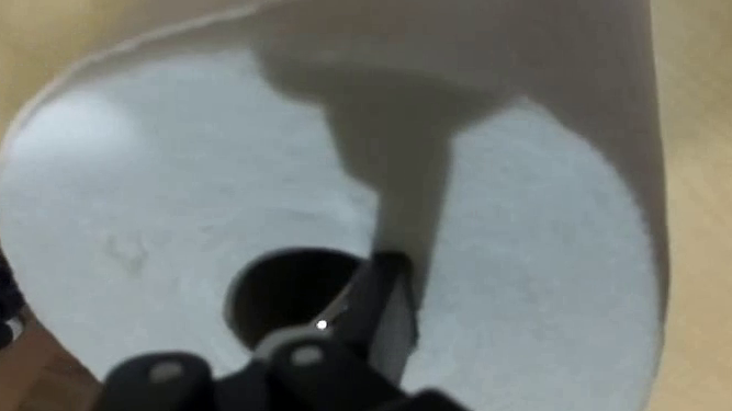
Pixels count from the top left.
### What depth does the camera see the spot at (504,317) at?
16.1 cm

### Identify the one closer to the camera: the spot at (535,122) or the spot at (574,373).
the spot at (535,122)

### Work out whether the spot at (592,251) or the spot at (249,369) is the more distant one.
the spot at (592,251)

### What's the camera's distance to the spot at (370,48)?
13.4 cm

### If you measured straight from the spot at (574,373) to the spot at (370,48) with a ruler, what would you get?
8.2 cm

